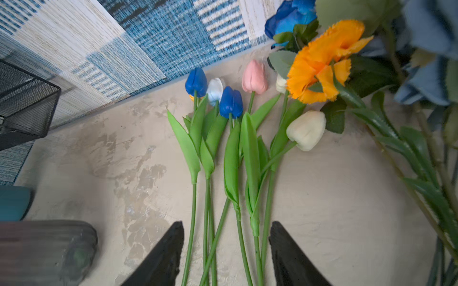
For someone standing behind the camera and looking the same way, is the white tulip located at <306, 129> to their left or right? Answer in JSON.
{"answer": "right"}
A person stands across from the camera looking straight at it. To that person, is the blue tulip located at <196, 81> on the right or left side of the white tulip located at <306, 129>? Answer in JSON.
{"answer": "right"}
